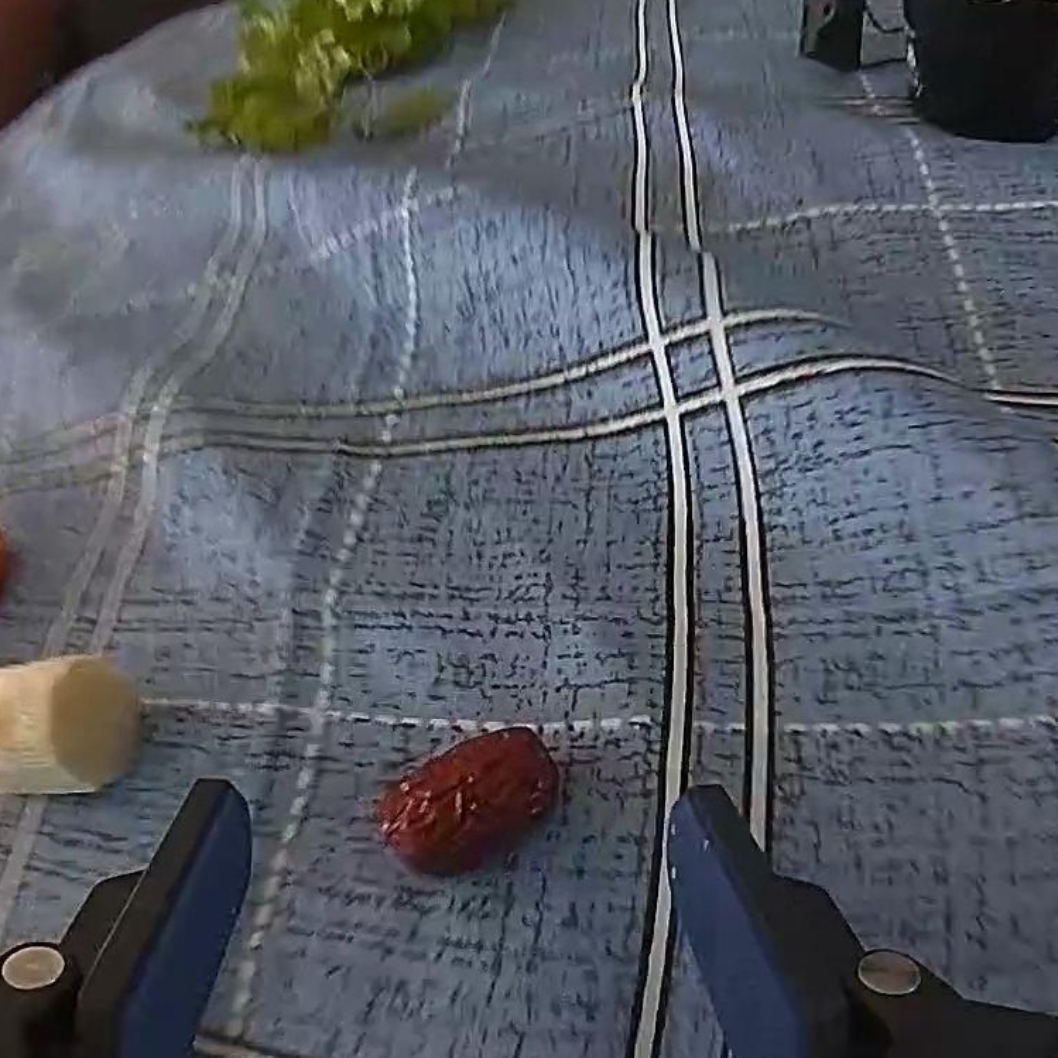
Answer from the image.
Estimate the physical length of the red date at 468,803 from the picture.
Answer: 0.031 meters
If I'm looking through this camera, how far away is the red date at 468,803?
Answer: 0.134 meters
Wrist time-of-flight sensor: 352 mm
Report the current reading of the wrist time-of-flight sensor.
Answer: 352 mm
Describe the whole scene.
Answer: A gripper with two jaws is open over a surface covered by a blue-grey cloth with white and black lines. A wrinkled, dark red item like a dried date lies between the jaws, with a pale cylindrical piece to the left. Farther back are something leafy and green and some dark objects.
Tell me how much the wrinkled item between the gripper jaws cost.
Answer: Can't tell from the photo.
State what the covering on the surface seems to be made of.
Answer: It seems to be made of woven fabric.
